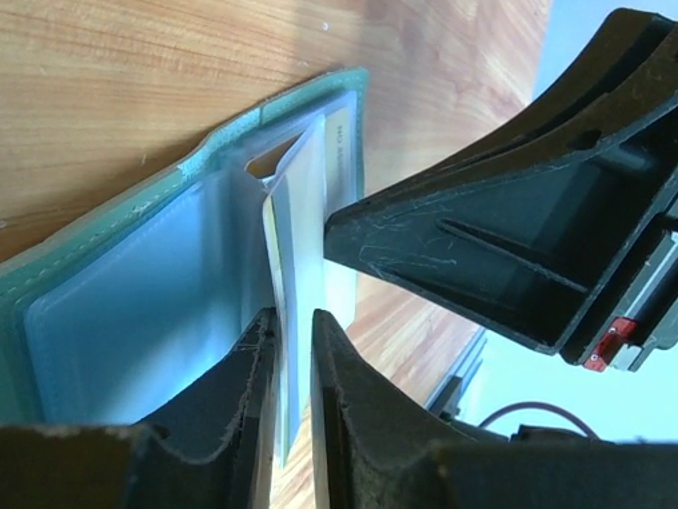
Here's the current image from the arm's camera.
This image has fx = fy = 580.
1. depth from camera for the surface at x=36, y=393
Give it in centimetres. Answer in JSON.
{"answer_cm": 10.0}
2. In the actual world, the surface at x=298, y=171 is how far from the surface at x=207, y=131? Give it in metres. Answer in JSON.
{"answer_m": 0.029}
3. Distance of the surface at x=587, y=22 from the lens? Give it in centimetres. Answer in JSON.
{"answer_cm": 66.2}
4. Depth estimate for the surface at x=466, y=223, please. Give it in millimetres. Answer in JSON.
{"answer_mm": 176}
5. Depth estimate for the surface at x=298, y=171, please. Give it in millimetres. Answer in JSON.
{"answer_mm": 158}
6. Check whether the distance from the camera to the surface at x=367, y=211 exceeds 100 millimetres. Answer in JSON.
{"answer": true}
